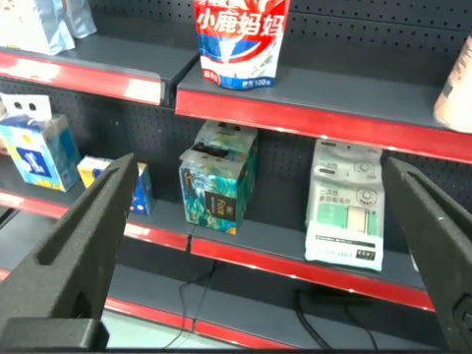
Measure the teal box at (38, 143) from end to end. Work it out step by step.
True span ≈ 18.8 cm
Edge pixels: (28, 116), (56, 189)
Span in pixels = sqrt((56 - 28)^2 + (189 - 116)^2) = 78 px
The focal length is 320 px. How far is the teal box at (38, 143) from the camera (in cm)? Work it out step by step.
Depth = focal length * true span / span in pixels = 320 * 18.8 / 78 = 77.1 cm
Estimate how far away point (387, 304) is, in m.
1.055
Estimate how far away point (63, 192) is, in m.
0.839
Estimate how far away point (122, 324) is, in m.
1.019
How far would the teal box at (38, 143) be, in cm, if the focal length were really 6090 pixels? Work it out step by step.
Depth = focal length * true span / span in pixels = 6090 * 18.8 / 78 = 1467.8 cm
